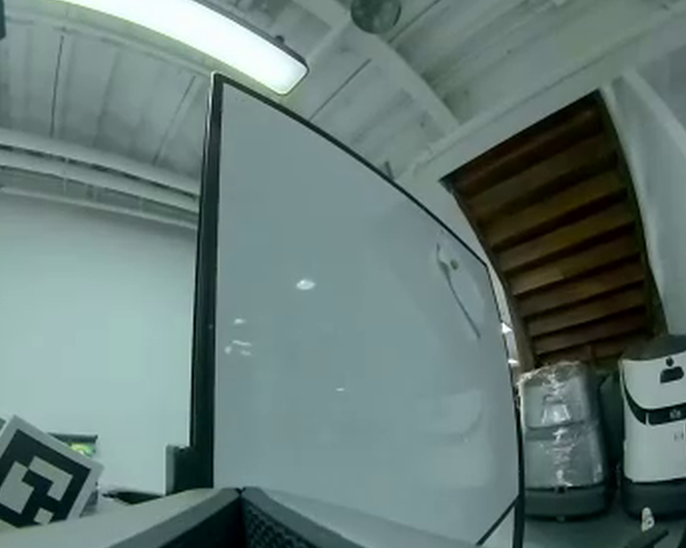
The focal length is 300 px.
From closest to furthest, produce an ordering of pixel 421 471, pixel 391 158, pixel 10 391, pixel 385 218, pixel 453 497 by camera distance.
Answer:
pixel 421 471 < pixel 453 497 < pixel 385 218 < pixel 10 391 < pixel 391 158

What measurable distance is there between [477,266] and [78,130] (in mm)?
2271

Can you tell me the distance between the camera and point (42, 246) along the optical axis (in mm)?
1250

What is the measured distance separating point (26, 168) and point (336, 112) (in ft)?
6.223

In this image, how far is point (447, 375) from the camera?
63.6 centimetres

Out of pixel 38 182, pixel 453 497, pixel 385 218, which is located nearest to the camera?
pixel 453 497

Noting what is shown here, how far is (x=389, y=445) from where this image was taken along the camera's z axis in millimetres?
404

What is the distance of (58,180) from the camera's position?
4.691ft

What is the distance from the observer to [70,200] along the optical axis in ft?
4.666

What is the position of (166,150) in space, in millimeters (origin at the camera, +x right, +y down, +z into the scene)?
(-1094, -883, 1760)

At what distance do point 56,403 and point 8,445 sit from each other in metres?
1.634

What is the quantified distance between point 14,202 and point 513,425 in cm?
282.5

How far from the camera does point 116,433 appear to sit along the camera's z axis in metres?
1.128

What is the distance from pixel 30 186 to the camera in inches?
50.67

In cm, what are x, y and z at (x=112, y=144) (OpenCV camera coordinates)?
(-140.1, -94.5, 157.5)

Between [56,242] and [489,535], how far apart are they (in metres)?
2.430

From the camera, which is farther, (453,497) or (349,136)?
(349,136)

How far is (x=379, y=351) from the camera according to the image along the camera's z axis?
47.0cm

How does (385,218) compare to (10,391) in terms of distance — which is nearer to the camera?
(385,218)

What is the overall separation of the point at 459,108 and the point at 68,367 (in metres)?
2.730

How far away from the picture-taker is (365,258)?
546 millimetres

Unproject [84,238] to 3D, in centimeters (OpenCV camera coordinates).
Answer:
(-158.8, -32.1, 147.7)
